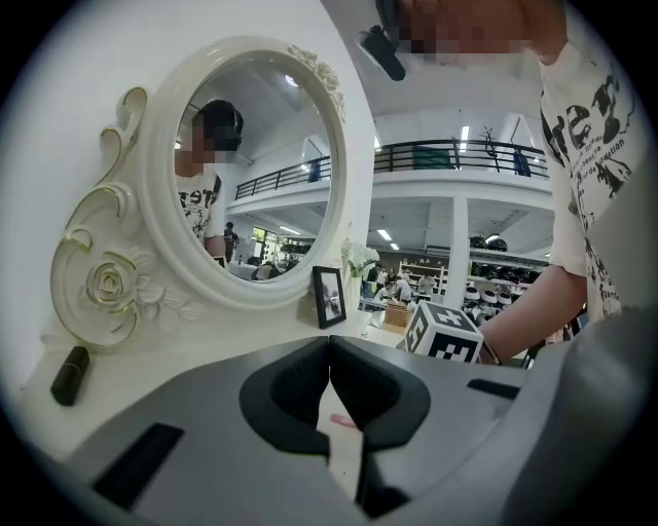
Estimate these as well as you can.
Find the depth of point (412, 197). Use meters. Digits only. -> 2.47
What's the depth to point (409, 192), in meters? Digits only. -> 2.44
Which is nearer to us in this shot, point (434, 340) or point (415, 151)? -> point (434, 340)
Which is nearer to us in this shot, point (299, 271) or point (429, 151)? -> point (299, 271)
Camera-to-point (284, 329) range, in meters? Digits only. -> 0.34
